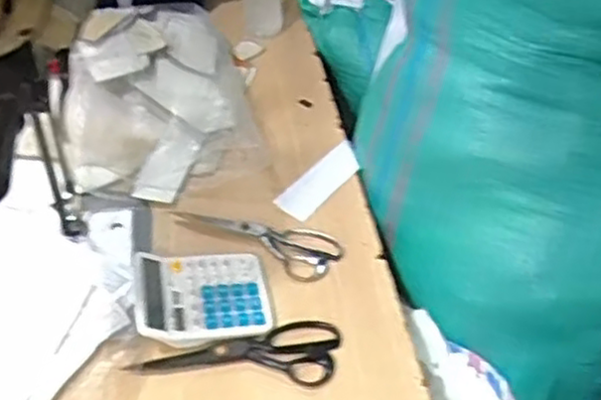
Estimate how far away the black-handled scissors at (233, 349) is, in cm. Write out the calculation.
Edge pixels: (131, 365), (327, 382)
Physical size across the line of sight: about 20.9 cm
Apparent size = sqrt((327 - 131)^2 + (382 - 365)^2) = 197 px
Focal length: about 740 px
Distance = focal length * physical size / apparent size = 740 * 20.9 / 197 = 78.5 cm
